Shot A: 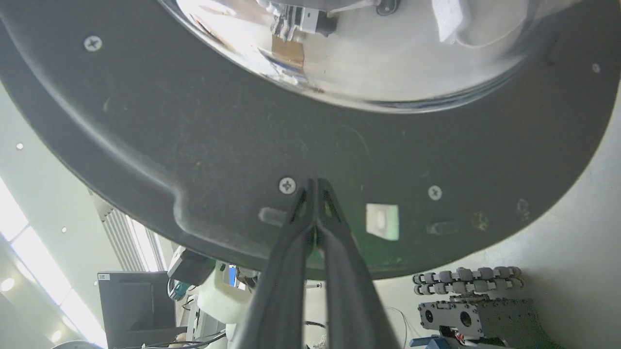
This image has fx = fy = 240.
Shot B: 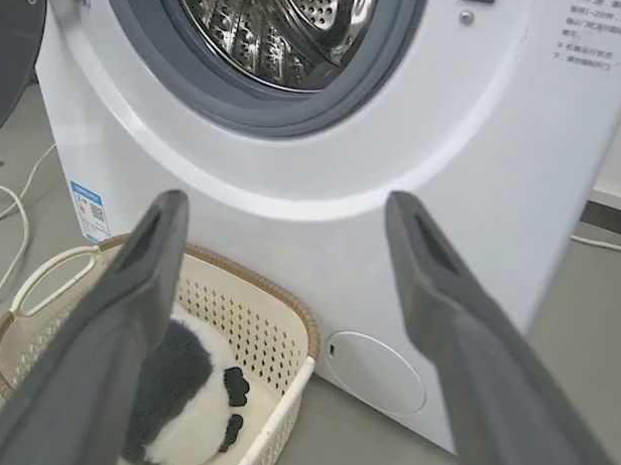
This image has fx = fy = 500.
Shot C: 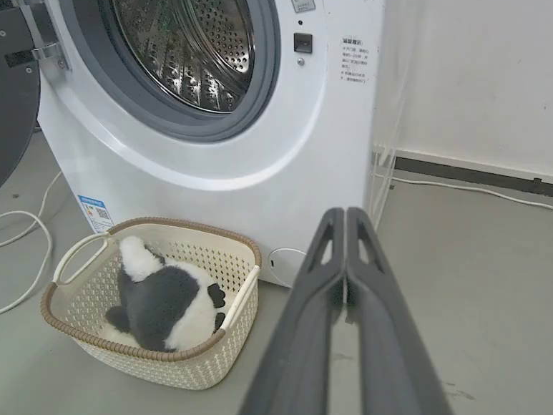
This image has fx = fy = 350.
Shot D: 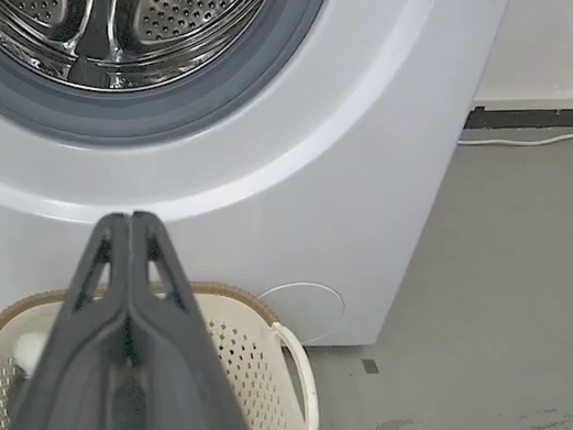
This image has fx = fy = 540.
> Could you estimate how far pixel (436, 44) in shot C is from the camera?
Roughly 78.0 centimeters
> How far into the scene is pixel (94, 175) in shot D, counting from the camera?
Roughly 48.1 centimeters
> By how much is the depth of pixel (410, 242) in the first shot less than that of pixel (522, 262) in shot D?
79.1 centimeters
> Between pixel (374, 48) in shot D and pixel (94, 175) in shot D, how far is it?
Roughly 26.8 centimeters
